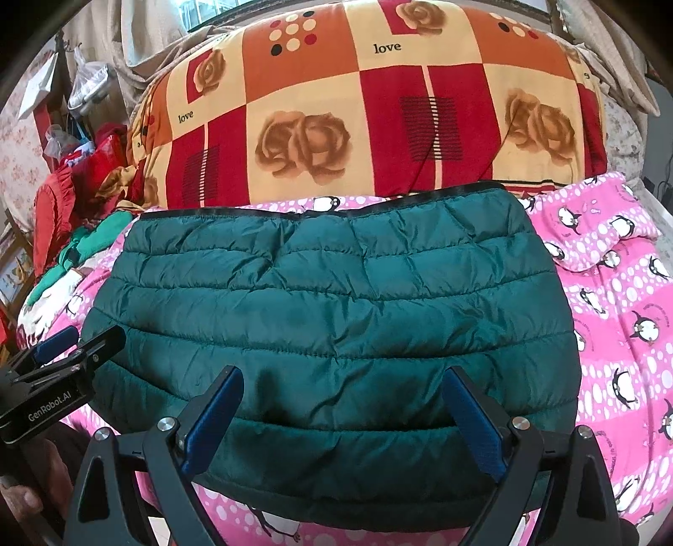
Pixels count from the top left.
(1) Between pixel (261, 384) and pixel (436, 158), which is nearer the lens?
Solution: Pixel (261, 384).
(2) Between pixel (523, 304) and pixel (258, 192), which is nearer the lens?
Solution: Pixel (523, 304).
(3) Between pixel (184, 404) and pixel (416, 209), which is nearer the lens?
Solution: Pixel (184, 404).
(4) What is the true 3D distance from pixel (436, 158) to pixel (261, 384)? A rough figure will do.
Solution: 461 mm.
